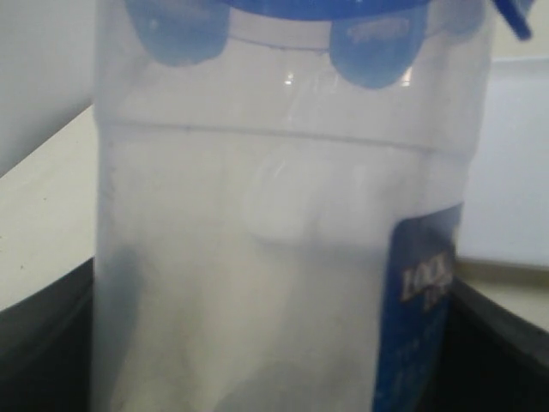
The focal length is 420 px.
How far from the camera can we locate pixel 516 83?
288 millimetres

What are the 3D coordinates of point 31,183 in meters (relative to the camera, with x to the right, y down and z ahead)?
(-0.192, -0.003, 0.338)

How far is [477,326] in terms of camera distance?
0.264 ft

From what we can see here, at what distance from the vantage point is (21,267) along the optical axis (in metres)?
0.262

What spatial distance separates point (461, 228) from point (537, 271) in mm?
36

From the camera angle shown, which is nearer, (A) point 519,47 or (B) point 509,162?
(B) point 509,162

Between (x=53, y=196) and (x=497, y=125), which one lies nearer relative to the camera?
(x=497, y=125)

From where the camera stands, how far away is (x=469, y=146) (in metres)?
0.274

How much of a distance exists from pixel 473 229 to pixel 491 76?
15.0 cm

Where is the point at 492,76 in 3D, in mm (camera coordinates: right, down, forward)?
(155, -77, 301)

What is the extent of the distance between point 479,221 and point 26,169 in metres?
0.344

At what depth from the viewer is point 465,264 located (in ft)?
0.628

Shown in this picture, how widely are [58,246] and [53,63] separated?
0.238m

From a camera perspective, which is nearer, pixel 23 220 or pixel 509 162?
pixel 509 162

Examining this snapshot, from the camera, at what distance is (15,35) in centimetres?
38.7

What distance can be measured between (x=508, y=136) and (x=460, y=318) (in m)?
0.199

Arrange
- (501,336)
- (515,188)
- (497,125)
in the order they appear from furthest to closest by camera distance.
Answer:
(497,125) → (515,188) → (501,336)

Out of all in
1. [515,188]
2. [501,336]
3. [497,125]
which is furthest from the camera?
[497,125]

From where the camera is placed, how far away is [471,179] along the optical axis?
0.229 m

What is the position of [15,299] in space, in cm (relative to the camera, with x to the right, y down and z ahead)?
(-14.6, 6.4, 24.2)

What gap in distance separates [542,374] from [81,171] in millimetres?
332

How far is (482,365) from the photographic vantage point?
0.264ft

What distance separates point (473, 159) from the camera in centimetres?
24.1
